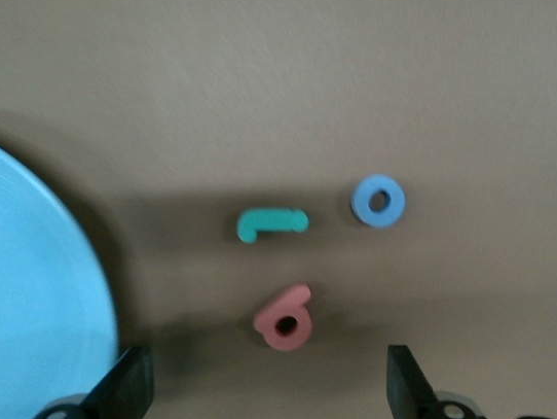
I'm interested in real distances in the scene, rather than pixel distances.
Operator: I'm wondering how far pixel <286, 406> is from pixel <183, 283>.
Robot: 85 millimeters.
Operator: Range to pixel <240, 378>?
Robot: 207 millimeters.
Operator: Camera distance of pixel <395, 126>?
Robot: 193 millimeters.
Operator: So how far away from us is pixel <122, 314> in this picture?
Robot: 197 millimeters.
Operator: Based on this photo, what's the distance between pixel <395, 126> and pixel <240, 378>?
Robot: 150 millimeters.
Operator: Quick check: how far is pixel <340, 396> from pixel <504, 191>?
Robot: 139 millimeters.
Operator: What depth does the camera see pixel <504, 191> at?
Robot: 202 millimeters.
